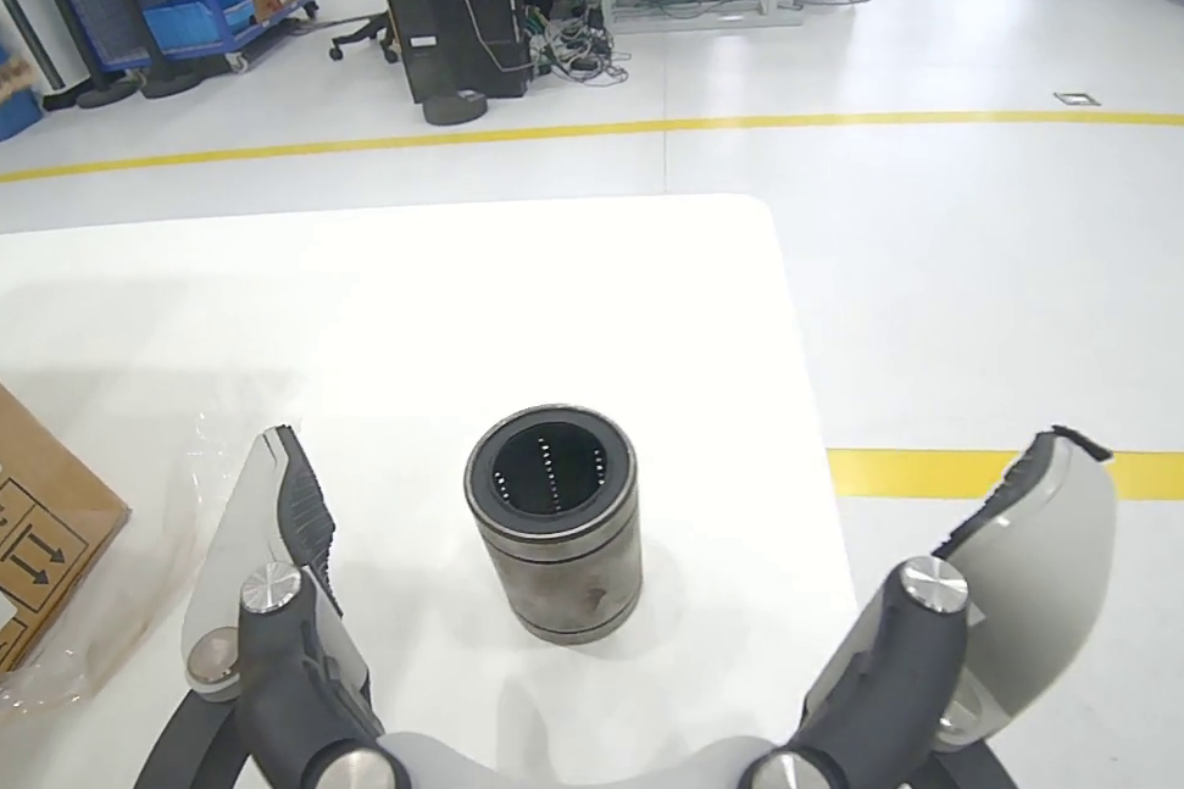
[request] Would the dark metal sleeve make it through a 3 in-wide passage?
[reply] yes
[request] Work out how far the table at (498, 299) is from the camera's viewpoint. Report lengths in inches.
[reply] 14.1 in
